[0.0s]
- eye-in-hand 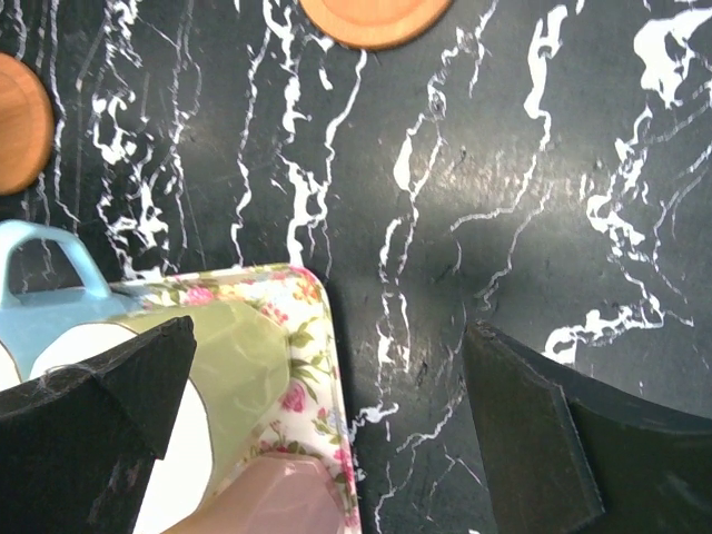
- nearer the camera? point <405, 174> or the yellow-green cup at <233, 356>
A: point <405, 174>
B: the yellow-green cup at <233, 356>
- B
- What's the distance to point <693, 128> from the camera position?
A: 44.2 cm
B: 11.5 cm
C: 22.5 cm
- C
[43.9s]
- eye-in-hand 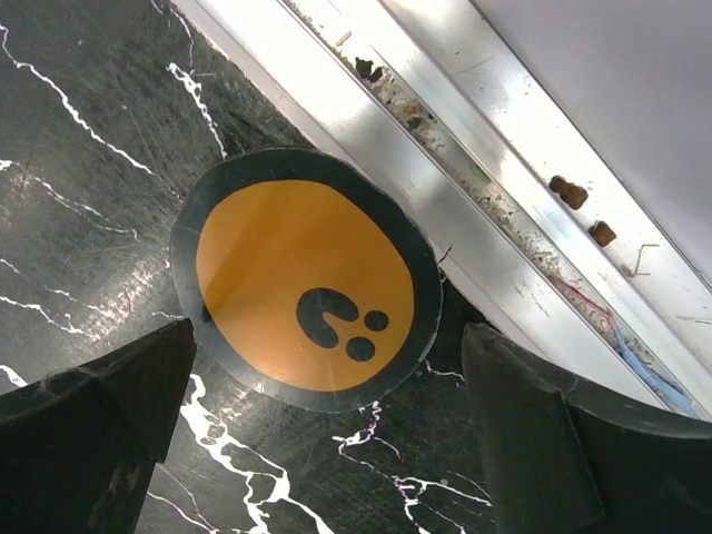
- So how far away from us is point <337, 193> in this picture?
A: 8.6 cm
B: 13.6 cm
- B
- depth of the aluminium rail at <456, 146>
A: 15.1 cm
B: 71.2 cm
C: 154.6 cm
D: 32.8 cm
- A
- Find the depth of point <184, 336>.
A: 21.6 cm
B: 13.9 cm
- B
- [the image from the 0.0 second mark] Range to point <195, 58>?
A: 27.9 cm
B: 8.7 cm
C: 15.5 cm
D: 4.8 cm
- A
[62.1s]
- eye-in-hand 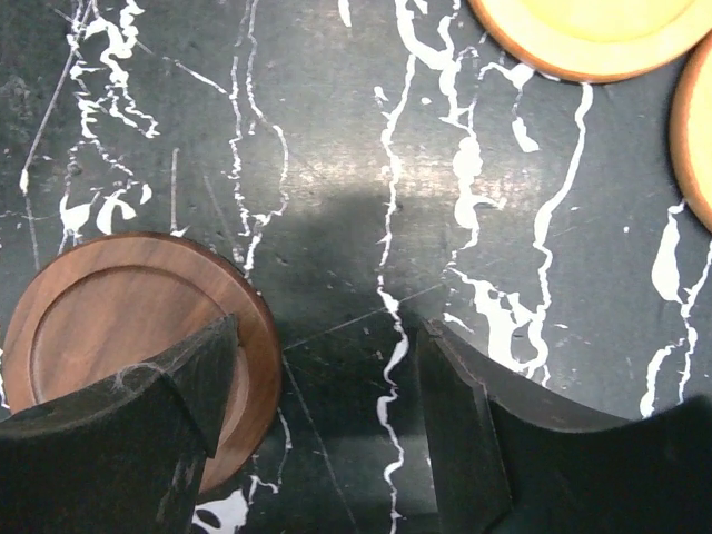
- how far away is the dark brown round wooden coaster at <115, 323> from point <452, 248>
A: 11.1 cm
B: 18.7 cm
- A
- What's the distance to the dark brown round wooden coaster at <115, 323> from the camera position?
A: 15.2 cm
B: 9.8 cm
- A
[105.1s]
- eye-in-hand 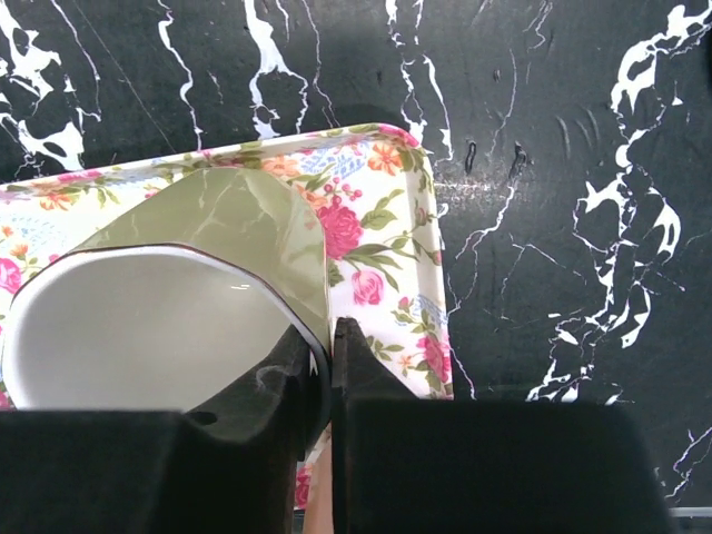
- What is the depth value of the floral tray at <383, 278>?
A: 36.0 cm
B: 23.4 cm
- B
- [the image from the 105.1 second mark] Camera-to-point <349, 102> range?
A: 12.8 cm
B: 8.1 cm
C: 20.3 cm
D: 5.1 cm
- C
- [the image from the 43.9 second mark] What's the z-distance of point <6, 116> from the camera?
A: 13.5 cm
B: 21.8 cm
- A
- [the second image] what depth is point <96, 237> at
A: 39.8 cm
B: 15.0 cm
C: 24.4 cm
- B
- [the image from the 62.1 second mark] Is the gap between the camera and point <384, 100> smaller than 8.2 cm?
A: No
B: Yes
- A
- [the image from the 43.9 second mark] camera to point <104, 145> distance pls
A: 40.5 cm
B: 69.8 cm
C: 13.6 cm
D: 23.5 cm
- C
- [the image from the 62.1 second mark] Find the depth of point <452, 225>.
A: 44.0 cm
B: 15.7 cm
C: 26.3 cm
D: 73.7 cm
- B
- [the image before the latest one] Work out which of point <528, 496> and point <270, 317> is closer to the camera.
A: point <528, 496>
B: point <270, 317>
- A
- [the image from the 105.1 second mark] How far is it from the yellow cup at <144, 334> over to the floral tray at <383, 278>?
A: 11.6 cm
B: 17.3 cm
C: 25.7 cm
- A
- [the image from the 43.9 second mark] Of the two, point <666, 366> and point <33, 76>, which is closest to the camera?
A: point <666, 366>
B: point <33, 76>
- B
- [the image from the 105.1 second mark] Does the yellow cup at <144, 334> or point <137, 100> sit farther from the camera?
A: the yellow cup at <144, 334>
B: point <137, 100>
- B
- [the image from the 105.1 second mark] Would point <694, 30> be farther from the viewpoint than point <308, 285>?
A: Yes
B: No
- A
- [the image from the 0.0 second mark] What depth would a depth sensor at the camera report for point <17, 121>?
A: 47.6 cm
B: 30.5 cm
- B
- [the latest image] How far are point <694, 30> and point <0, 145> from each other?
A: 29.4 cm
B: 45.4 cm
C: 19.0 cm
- A
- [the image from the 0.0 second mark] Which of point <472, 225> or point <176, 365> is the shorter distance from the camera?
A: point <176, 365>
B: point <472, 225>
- A
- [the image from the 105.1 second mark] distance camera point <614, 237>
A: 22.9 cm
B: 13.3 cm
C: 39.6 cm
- A
